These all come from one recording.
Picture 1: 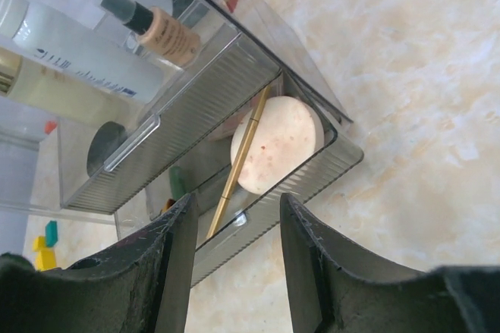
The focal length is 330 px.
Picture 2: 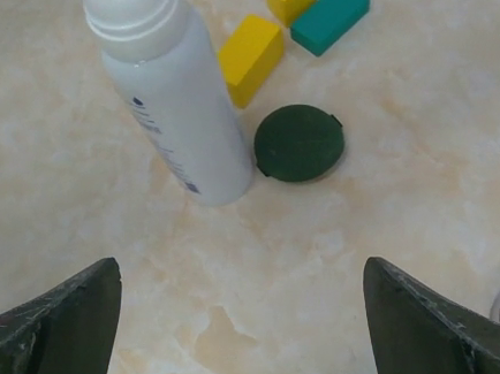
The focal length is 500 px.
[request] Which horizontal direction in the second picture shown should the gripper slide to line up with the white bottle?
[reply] left
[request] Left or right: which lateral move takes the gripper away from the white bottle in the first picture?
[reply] right
